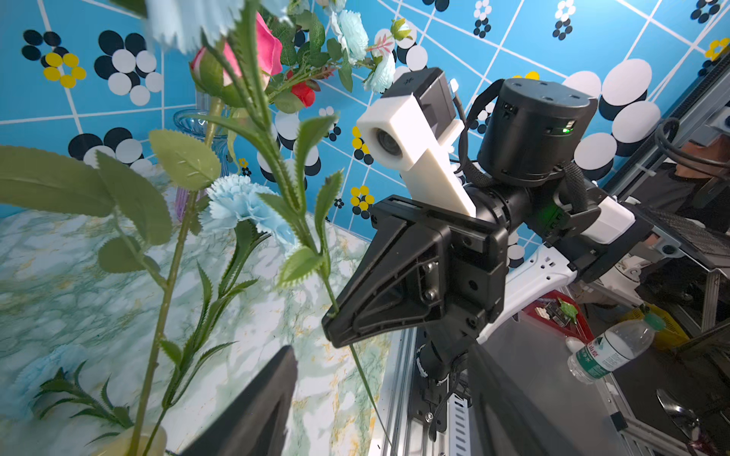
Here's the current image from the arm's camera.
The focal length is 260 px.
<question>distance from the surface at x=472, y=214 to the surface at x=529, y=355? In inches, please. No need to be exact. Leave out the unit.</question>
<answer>26</answer>
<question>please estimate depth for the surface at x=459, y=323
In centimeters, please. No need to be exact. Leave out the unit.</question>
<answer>17</answer>
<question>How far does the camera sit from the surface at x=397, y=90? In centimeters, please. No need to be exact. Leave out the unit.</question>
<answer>14</answer>
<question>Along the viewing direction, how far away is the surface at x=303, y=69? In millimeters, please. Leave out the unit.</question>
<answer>438</answer>
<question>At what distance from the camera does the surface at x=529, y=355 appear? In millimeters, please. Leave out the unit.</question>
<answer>642</answer>
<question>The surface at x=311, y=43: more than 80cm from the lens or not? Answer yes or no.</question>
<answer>No.</answer>
